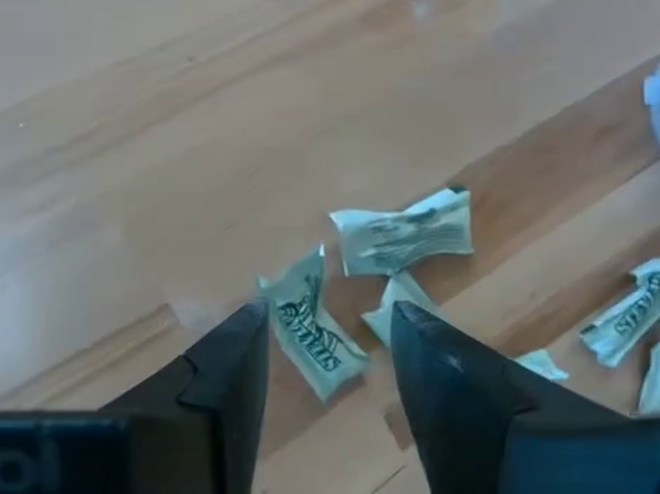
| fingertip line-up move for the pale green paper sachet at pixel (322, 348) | left by 0.0 inches; down by 1.5 inches |
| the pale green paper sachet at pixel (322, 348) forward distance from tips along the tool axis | 1.9 inches |
